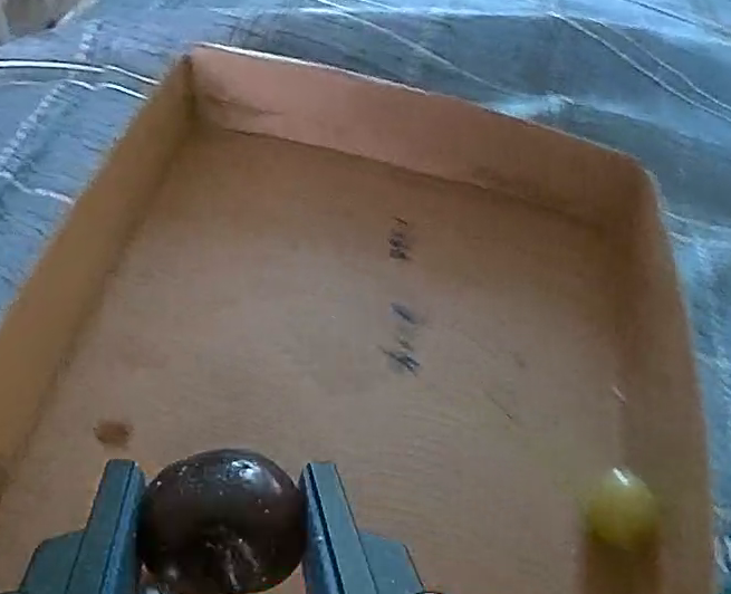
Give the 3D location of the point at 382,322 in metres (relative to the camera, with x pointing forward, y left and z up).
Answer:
(0.233, -0.006, -0.008)

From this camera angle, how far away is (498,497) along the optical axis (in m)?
0.200

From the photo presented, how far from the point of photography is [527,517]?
19.8 centimetres

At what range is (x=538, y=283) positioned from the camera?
26.1 centimetres

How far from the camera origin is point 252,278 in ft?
0.770

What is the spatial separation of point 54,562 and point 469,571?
0.427 ft

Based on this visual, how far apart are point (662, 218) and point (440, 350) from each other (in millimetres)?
105

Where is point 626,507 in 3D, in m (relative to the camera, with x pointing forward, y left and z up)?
(0.191, -0.081, -0.061)

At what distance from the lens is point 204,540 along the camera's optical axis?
0.101 metres

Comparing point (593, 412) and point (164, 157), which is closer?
point (593, 412)

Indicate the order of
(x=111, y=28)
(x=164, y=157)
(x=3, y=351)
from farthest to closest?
(x=111, y=28) → (x=164, y=157) → (x=3, y=351)

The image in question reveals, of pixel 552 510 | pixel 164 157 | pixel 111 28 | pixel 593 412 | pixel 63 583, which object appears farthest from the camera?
pixel 111 28

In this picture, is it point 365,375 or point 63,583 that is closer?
point 63,583

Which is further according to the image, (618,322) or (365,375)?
(618,322)

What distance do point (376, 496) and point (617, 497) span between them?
7.4 cm

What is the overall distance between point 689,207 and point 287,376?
0.751ft

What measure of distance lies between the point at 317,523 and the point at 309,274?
145 mm

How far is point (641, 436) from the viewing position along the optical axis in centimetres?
22.0

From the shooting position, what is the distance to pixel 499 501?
19.9 cm

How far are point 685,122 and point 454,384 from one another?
10.01 inches

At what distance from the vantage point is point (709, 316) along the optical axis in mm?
275

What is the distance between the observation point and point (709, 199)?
32.7 cm

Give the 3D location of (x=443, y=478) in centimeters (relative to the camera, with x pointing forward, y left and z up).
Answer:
(20.1, -2.5, -5.4)
